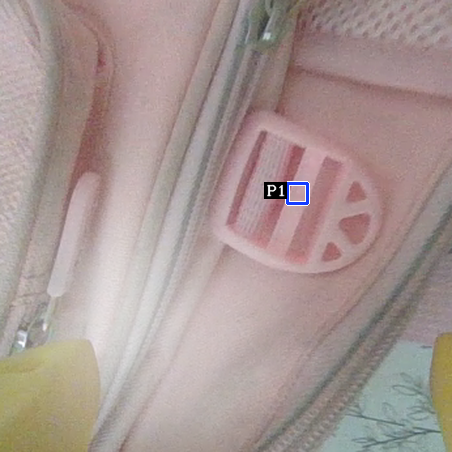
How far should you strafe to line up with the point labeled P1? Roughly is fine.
8mm right.
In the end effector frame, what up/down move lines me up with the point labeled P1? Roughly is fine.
15mm up.
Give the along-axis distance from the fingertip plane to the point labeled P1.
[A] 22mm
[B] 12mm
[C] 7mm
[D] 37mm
D
